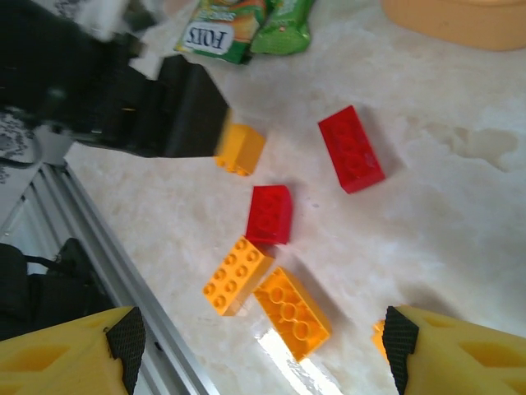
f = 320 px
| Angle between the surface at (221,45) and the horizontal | 13 degrees |
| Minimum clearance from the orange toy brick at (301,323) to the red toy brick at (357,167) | 7.6 cm |
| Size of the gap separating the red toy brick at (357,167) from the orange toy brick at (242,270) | 8.2 cm |
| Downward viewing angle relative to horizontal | 54 degrees |
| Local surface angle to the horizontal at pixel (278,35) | 14 degrees |
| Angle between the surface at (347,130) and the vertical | 88 degrees |
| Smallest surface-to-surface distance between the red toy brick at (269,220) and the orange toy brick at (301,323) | 1.9 cm |
